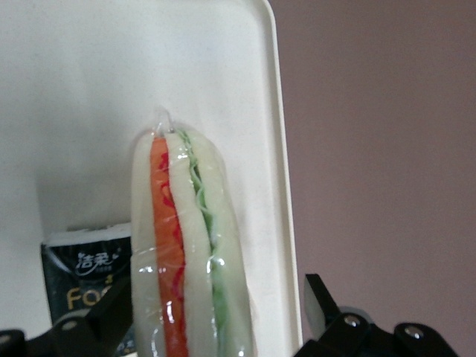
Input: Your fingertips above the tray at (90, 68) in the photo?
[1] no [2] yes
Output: 1
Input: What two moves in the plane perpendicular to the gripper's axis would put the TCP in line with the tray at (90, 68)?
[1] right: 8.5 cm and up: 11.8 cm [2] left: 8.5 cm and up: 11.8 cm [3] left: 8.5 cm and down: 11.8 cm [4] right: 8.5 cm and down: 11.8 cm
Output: 2
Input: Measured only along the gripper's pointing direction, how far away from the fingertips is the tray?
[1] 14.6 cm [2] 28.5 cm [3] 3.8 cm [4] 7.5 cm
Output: 3
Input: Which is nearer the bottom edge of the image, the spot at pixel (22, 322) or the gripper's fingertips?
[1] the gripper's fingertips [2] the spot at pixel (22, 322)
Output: 2
